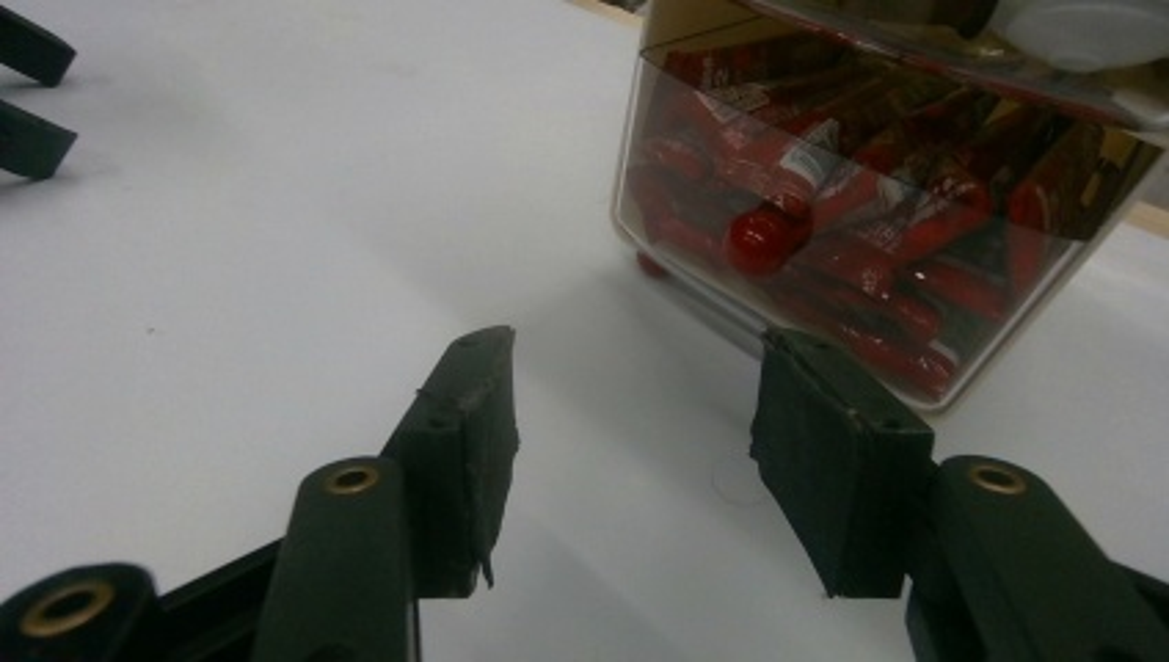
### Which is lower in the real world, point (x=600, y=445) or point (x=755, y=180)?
point (x=600, y=445)

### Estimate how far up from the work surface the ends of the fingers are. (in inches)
about 2.4 inches

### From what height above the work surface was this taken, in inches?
about 5.7 inches

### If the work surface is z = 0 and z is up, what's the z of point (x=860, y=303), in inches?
about 1.7 inches

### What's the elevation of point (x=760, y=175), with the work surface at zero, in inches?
about 2.5 inches

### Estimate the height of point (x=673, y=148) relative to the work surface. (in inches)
about 2.3 inches

